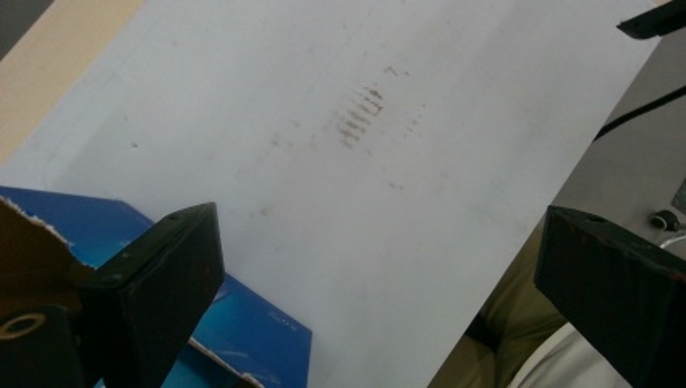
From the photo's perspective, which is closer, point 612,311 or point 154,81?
point 612,311

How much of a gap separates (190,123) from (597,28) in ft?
1.684

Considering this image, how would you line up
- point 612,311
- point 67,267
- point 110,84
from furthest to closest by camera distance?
1. point 110,84
2. point 67,267
3. point 612,311

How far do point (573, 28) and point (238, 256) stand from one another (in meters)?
0.495

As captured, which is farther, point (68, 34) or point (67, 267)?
point (68, 34)

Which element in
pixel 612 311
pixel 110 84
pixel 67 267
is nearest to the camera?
pixel 612 311

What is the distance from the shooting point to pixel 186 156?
377mm

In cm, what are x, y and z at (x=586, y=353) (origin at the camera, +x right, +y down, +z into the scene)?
(30.2, 19.7, 43.2)

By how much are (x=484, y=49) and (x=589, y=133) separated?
168 mm

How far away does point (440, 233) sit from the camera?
0.407m

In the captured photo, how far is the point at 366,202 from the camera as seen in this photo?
1.310ft

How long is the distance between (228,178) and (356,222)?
0.148 m

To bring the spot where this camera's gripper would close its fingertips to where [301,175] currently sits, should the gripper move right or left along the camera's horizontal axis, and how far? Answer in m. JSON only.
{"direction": "left", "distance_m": 0.056}

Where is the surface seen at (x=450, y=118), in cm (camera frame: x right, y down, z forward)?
(12.8, -9.1, 41.7)

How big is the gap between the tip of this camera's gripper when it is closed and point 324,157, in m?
0.287

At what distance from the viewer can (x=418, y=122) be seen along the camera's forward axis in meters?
0.412

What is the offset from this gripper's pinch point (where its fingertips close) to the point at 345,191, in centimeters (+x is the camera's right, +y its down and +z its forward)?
(-0.7, -1.1, 28.3)

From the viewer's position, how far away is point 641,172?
1.050m

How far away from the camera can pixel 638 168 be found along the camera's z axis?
1.051m

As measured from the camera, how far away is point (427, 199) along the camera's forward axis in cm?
40.8

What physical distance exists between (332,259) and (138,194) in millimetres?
219

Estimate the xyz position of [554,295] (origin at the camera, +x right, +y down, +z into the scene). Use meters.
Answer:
(0.054, 0.026, 0.089)

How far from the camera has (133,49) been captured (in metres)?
0.378

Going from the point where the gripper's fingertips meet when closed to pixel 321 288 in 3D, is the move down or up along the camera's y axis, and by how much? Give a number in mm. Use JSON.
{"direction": "down", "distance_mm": 96}

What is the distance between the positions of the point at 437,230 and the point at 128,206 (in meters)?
0.338

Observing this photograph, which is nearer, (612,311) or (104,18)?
(612,311)

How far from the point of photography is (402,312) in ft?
1.299
